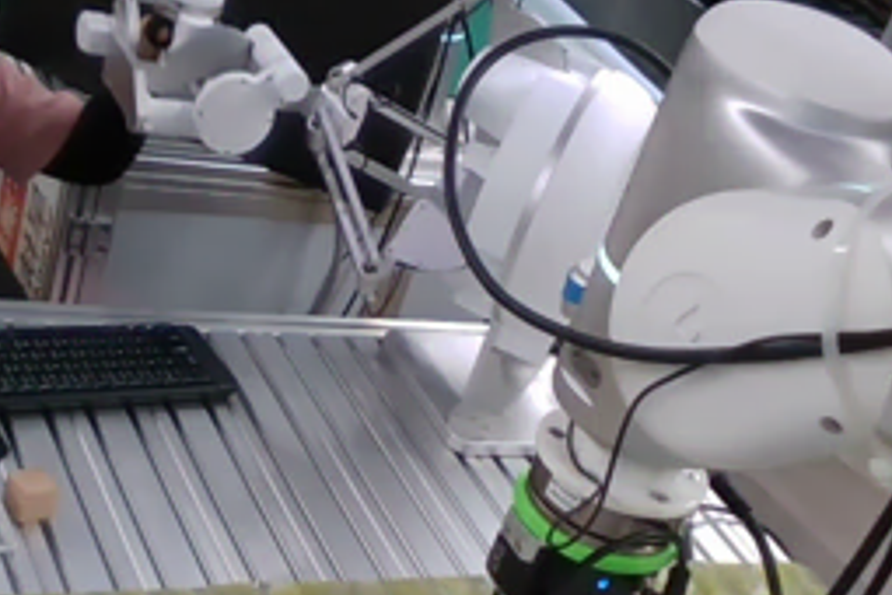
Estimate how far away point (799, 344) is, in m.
0.521
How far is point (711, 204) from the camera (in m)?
0.550
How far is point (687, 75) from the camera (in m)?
0.675
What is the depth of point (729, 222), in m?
0.540
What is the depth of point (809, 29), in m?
0.629
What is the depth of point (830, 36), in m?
0.628
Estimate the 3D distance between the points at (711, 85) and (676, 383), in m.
0.169
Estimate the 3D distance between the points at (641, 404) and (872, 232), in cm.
10.8
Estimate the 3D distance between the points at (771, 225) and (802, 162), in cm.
9.9
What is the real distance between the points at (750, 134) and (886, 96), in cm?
5.5
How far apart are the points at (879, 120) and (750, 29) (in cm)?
6.5
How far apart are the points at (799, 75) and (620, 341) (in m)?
0.145
